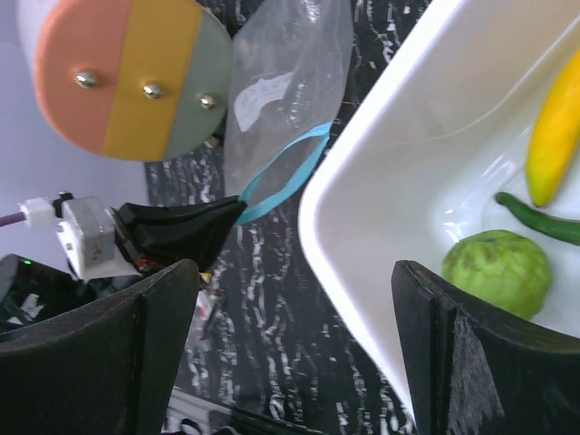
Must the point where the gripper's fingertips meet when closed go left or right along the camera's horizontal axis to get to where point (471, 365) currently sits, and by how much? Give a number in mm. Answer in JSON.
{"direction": "right", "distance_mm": 34}

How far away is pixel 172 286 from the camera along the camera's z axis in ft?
0.40

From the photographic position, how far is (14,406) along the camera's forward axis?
0.192 ft

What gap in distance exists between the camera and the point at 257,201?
42.5 cm

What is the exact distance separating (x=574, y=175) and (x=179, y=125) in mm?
472

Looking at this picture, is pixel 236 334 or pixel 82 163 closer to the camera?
pixel 236 334

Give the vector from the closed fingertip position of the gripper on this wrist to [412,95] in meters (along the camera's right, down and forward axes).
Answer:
(0.070, -0.090, 0.077)

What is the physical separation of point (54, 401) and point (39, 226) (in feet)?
0.94

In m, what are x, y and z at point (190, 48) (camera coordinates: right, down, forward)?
(-0.123, -0.210, 0.496)

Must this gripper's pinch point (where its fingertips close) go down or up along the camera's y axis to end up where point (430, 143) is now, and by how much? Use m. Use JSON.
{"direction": "up", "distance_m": 0.071}

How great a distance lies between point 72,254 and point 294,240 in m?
0.27

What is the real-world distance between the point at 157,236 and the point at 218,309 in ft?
1.13

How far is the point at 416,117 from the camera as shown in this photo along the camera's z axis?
9.62 inches

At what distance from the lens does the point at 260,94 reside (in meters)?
0.51

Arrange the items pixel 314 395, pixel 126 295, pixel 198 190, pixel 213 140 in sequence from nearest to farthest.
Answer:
1. pixel 126 295
2. pixel 314 395
3. pixel 213 140
4. pixel 198 190

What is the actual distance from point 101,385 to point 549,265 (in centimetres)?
27.4

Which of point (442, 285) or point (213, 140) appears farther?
point (213, 140)

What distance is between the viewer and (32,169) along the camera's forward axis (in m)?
0.79

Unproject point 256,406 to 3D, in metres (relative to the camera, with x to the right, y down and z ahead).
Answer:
(-0.052, 0.291, 0.603)

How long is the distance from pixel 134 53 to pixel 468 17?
39.3 cm

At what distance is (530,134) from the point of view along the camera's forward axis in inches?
11.19

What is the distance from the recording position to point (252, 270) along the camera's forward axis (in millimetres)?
590

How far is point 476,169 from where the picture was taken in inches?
12.29

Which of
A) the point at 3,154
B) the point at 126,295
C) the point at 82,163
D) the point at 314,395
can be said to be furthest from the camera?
the point at 82,163

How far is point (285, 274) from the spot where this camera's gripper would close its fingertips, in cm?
38.8

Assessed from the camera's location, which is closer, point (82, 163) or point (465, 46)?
point (465, 46)

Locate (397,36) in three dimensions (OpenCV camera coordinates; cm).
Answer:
(10.5, -17.7, 37.9)
